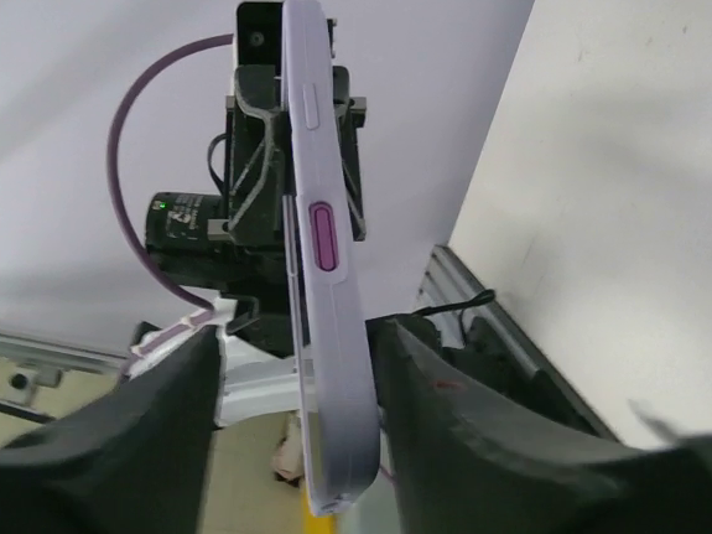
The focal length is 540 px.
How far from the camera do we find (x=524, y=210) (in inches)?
23.12

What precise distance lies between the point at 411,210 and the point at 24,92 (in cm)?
54.9

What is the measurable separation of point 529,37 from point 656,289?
0.41m

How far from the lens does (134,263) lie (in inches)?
29.96

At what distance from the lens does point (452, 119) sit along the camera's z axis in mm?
750

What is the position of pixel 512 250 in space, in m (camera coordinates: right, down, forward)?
(0.167, -0.017, 0.594)

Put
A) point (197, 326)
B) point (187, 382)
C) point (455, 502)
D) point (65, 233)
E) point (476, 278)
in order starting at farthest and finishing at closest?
point (65, 233) → point (476, 278) → point (197, 326) → point (187, 382) → point (455, 502)

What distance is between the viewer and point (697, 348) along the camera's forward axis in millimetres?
342

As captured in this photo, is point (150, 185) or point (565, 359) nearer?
point (565, 359)

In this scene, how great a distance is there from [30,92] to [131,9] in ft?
0.56

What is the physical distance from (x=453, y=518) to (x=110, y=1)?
729 mm

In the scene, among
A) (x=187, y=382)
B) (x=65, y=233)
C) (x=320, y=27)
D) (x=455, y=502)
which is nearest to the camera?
(x=455, y=502)

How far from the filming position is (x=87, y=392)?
2.691 ft

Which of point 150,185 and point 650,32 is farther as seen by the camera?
point 150,185

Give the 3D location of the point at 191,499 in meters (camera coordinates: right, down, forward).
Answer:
(-0.031, 0.044, 0.099)

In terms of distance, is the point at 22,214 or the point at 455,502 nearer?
the point at 455,502

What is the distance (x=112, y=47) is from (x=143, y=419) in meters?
0.70

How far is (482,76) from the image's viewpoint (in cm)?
73.0

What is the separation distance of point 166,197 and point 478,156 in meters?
0.52

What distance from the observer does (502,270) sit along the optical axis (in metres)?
0.60

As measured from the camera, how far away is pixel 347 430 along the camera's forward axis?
4.22 inches

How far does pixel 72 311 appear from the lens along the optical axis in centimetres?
77.9

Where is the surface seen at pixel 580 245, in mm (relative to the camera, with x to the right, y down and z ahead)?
(192, -18, 478)
